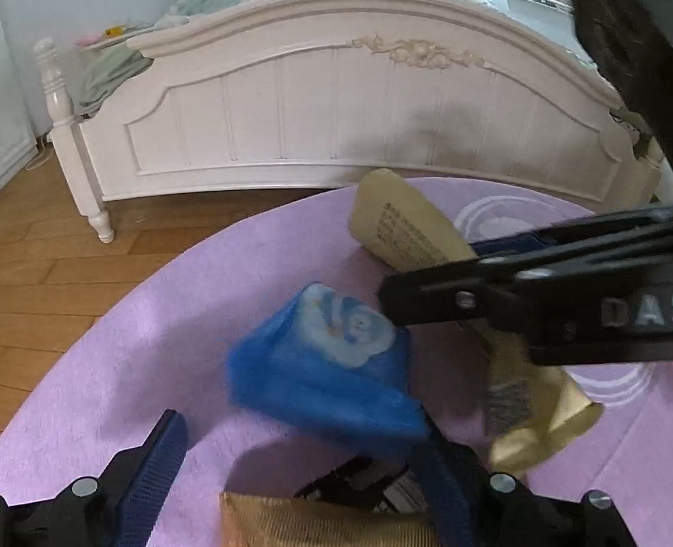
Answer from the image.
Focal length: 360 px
Which one's further back, the spot at (417, 520) or the spot at (150, 394)?
Options: the spot at (417, 520) | the spot at (150, 394)
the spot at (150, 394)
Which one's further back, the spot at (179, 191) or the spot at (438, 378)?
Options: the spot at (179, 191) | the spot at (438, 378)
the spot at (179, 191)
Which one's further back, the spot at (401, 533) or the spot at (202, 437)?
Options: the spot at (401, 533) | the spot at (202, 437)
the spot at (202, 437)
distance camera the spot at (307, 36)
Options: 51.6 inches | 28.0 inches | 175.9 inches | 95.3 inches
28.0 inches
What is the direct line distance between the spot at (307, 36) and the spot at (438, 378)?
Options: 124.7 inches | 16.6 inches | 63.7 inches | 32.5 inches
32.5 inches
The spot at (401, 533) and the spot at (150, 394): distance?
Options: 4.0 inches | 1.5 inches | 0.9 inches | 2.4 inches
4.0 inches
